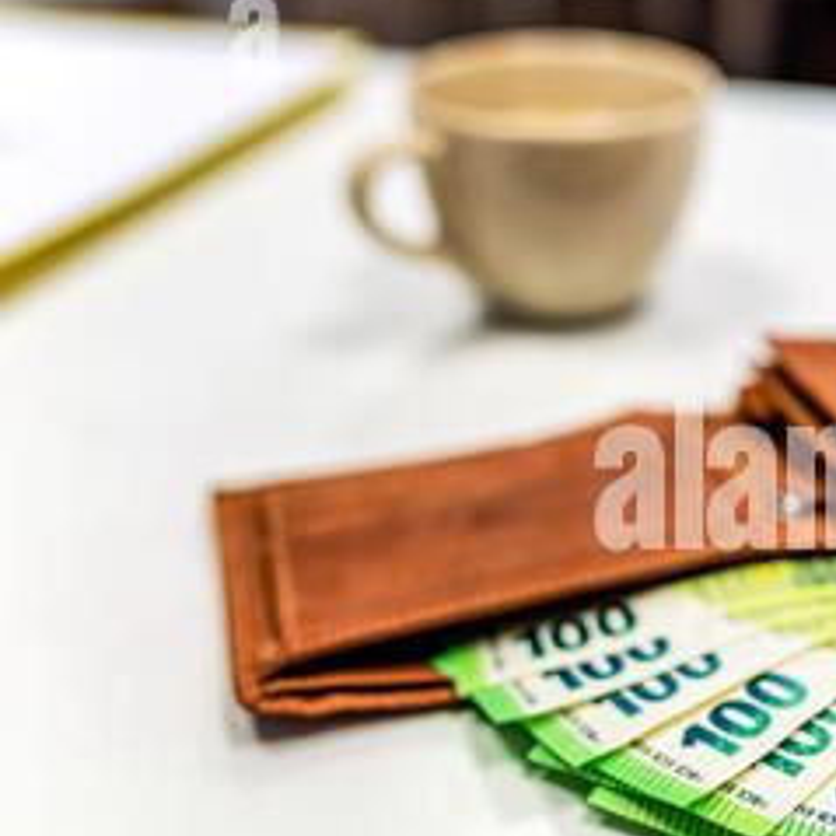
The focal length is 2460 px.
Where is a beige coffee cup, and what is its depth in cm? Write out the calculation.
Location: (550, 162)
Opposite edges: (362, 222), (701, 113)
Apparent span = √((701 - 362)² + (222 - 113)²) = 356 px
Real span ≈ 9.8 cm
Depth = focal length · real span / apparent span = 2460 · 9.8 / 356 = 67.7 cm
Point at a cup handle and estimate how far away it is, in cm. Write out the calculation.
Location: (372, 180)
Opposite edges: (379, 148), (404, 253)
Apparent span = √((404 - 379)² + (253 - 148)²) = 108 px
Real span ≈ 2.9 cm
Depth = focal length · real span / apparent span = 2460 · 2.9 / 108 = 66.1 cm
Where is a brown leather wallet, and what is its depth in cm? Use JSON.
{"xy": [529, 554], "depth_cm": 54.3}
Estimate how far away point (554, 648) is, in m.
0.523
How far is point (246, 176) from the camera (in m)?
0.799
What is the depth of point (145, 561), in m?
0.568
